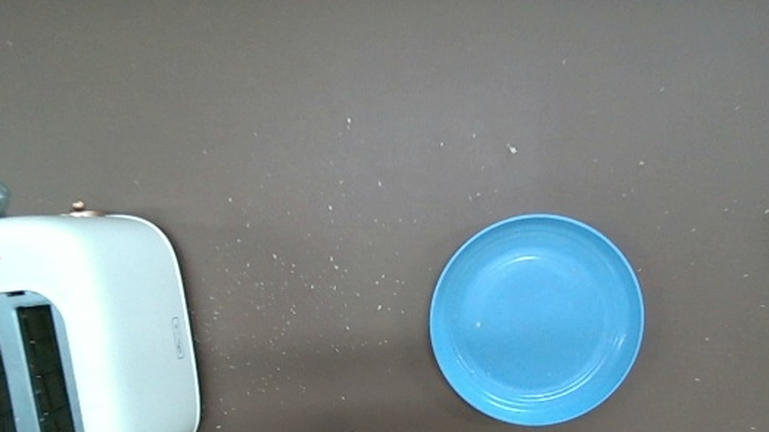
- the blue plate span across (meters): 0.20
